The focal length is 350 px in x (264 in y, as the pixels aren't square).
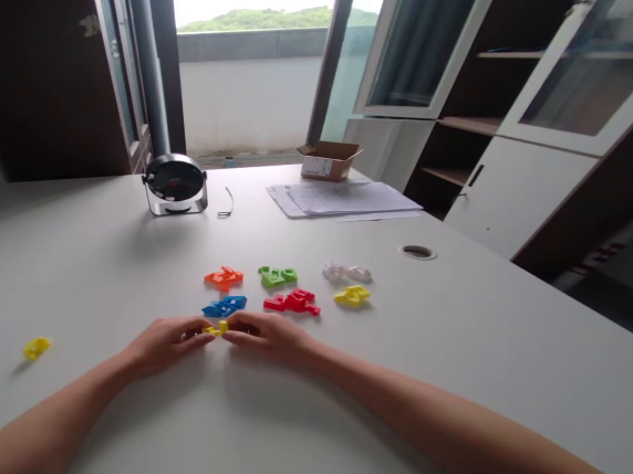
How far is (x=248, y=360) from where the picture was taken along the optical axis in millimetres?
434

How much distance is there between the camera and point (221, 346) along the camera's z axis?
45.5cm

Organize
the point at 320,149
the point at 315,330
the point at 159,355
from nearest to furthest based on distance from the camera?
1. the point at 159,355
2. the point at 315,330
3. the point at 320,149

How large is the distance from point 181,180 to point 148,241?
209 mm

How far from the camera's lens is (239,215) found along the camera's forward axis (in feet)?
2.823

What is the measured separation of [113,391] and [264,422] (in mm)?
176

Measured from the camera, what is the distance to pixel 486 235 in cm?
197.8

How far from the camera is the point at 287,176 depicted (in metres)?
1.141

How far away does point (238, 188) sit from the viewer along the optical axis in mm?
1010

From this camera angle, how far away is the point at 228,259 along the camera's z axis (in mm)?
667

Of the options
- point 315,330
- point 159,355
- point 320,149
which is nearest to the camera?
point 159,355

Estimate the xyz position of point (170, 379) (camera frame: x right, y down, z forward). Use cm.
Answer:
(-16.9, 22.9, 36.9)

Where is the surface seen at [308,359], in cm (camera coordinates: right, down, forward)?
(-0.9, 19.1, 41.1)

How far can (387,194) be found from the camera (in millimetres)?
1061

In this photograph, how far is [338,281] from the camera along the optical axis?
654mm

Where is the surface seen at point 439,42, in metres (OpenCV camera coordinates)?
(0.497, -1.170, 1.981)

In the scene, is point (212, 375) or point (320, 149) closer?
point (212, 375)

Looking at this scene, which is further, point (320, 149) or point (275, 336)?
point (320, 149)

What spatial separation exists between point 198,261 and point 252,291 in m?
0.143

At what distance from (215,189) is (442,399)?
847mm

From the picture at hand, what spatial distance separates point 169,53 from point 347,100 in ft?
3.389

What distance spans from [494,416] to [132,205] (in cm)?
85.3
